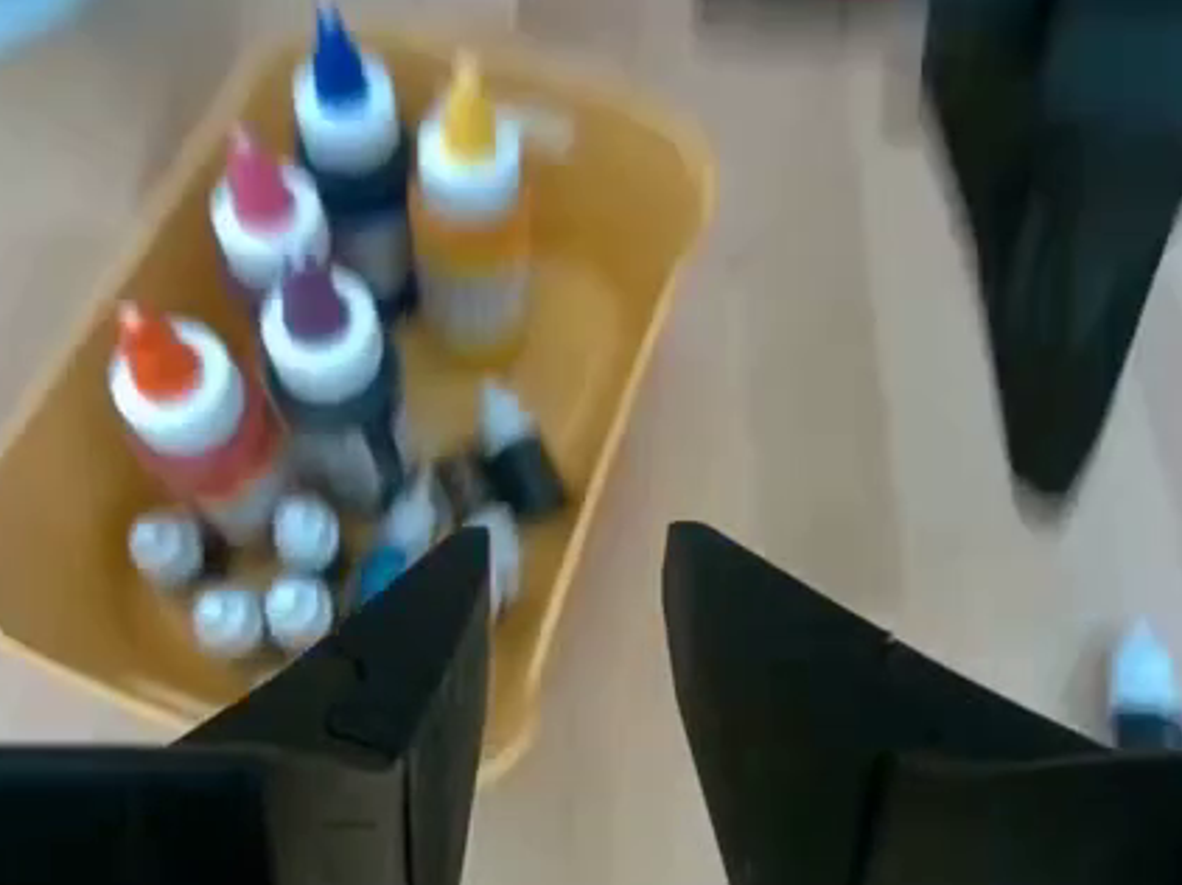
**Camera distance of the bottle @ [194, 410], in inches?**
8.0 inches

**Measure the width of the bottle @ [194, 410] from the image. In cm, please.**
3.3 centimetres

